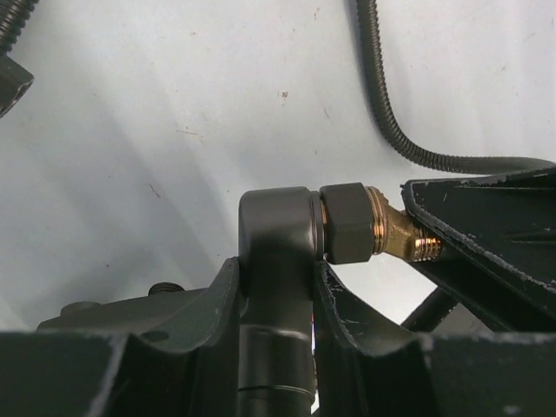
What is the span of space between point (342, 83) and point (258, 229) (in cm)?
17.9

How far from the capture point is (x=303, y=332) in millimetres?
139

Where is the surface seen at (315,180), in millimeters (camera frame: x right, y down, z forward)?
(27, -21, 268)

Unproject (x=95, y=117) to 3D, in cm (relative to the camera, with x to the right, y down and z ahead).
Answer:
(-9.3, -4.6, 18.8)

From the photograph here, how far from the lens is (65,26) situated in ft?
0.574

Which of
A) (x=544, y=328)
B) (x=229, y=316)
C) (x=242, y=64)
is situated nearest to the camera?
(x=229, y=316)

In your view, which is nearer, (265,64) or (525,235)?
(525,235)

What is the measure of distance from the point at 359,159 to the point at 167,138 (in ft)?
0.489

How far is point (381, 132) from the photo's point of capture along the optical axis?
0.963ft

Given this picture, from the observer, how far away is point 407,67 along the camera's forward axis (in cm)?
29.7

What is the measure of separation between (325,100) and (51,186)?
0.179m

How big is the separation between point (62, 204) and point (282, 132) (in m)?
0.137

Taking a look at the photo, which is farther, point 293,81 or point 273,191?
point 293,81

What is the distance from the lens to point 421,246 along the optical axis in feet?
0.438

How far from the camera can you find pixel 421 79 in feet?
1.010

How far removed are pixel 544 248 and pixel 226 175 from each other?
0.169m

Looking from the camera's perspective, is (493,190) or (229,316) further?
(493,190)

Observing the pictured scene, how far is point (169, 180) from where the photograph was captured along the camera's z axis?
21.3cm

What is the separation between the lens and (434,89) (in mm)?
318

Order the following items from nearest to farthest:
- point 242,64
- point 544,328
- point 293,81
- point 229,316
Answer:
point 229,316, point 544,328, point 242,64, point 293,81

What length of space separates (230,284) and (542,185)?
11.6cm

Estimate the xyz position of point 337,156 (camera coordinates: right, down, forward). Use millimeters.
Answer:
(45, -39, 275)

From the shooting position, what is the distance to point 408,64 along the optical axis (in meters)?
0.296
